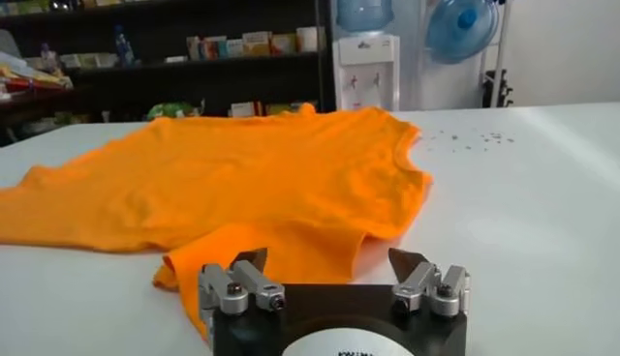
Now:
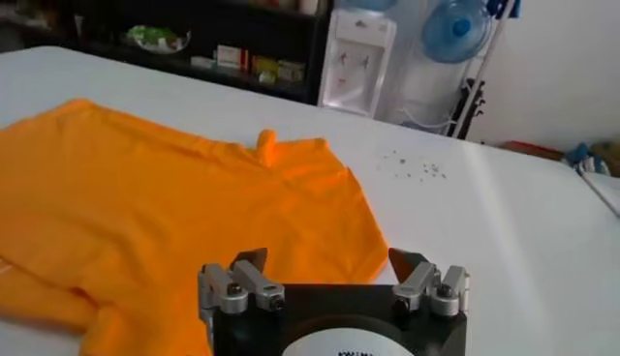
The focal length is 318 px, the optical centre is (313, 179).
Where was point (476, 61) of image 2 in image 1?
[491, 50]
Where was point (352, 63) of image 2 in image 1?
[363, 84]
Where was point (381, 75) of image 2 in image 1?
[396, 89]
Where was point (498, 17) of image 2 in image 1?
[502, 2]
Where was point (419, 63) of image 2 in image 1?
[431, 71]
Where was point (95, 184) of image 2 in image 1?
[109, 224]
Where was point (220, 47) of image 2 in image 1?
[233, 106]
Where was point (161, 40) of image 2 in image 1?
[178, 112]
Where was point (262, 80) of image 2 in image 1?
hidden
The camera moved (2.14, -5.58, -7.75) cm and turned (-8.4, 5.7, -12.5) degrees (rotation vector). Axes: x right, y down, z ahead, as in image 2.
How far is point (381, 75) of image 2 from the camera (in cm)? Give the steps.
Match in image 1: (396, 89)
Lens distortion: small
Without the rotation = (396, 89) rotated by (8.4, -5.7, 12.5) degrees = (389, 57)
Disparity in y = 57 - 75 = -18 px
Pixels from centre = 57 - 179 = -122 px
Depth = (focal length * move down - pixels from centre * move ahead) / disparity = (318 * (-5.58) - (-122) * (-7.75)) / (-18) = (-1774.44 - 945.5) / (-18) = -2719.94 / (-18) = 151.1 cm
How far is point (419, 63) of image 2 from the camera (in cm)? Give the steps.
Match in image 1: (431, 71)
Lens distortion: small
Without the rotation = (431, 71) rotated by (8.4, -5.7, 12.5) degrees = (428, 47)
Disparity in y = 47 - 63 = -16 px
Pixels from centre = 47 - 179 = -132 px
Depth = (focal length * move down - pixels from centre * move ahead) / disparity = (318 * (-5.58) - (-132) * (-7.75)) / (-16) = (-1774.44 - 1023) / (-16) = -2797.44 / (-16) = 174.8 cm
